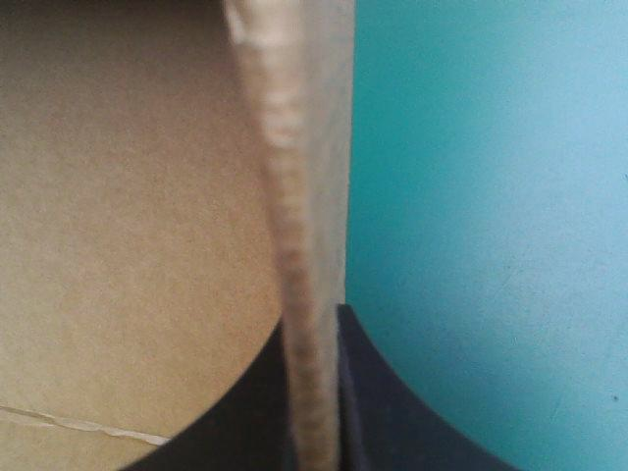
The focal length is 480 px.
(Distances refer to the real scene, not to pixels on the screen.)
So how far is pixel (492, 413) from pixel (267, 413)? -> 14.2 inches or so.
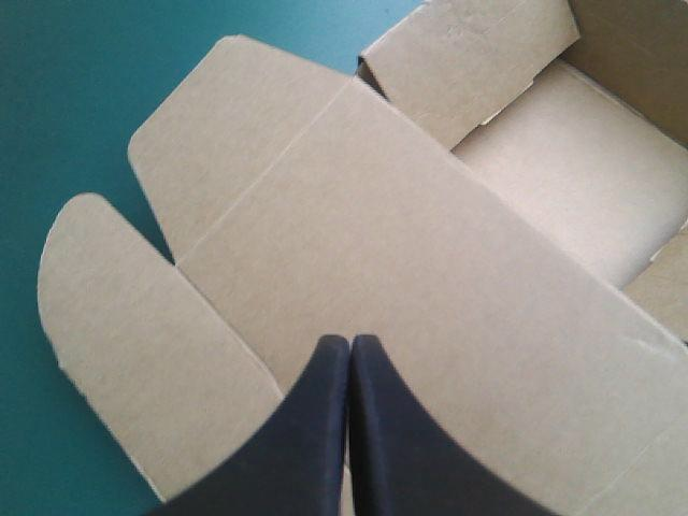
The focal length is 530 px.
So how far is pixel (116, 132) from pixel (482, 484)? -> 18.2 inches or so.
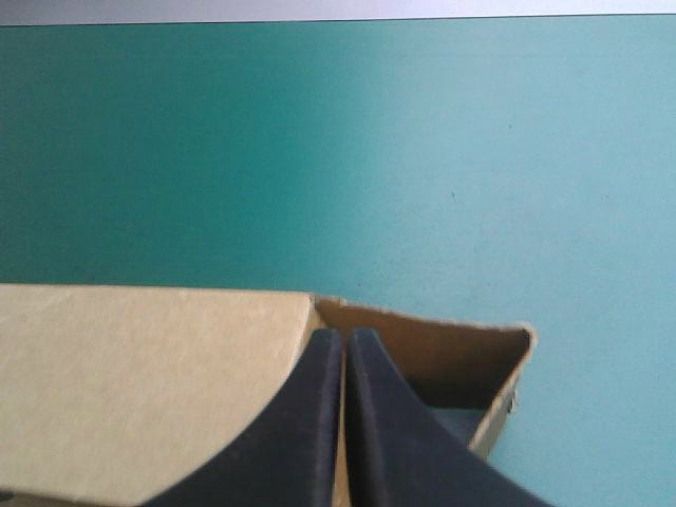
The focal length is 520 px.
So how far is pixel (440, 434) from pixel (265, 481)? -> 1.1 inches or so.
